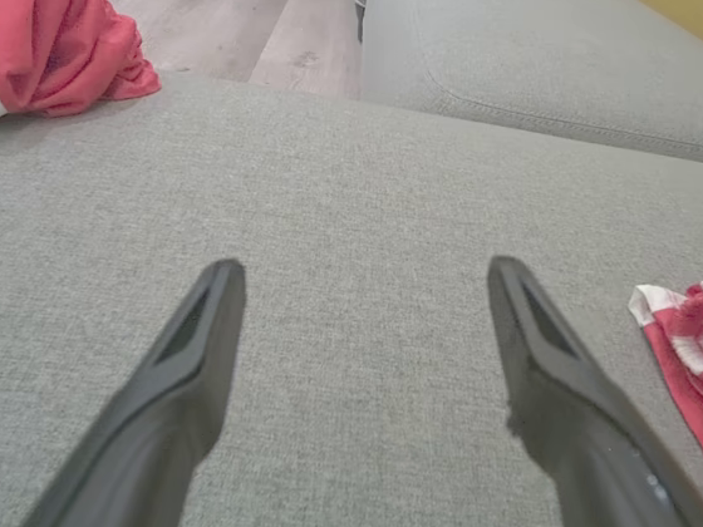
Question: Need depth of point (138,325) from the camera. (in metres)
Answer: 0.228 m

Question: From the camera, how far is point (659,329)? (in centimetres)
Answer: 25.9 cm

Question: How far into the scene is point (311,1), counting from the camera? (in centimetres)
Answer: 207.6 cm

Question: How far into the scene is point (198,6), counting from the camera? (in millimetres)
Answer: 1793 mm

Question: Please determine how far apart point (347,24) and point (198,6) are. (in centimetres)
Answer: 46.2 cm

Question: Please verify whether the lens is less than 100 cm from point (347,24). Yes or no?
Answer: no

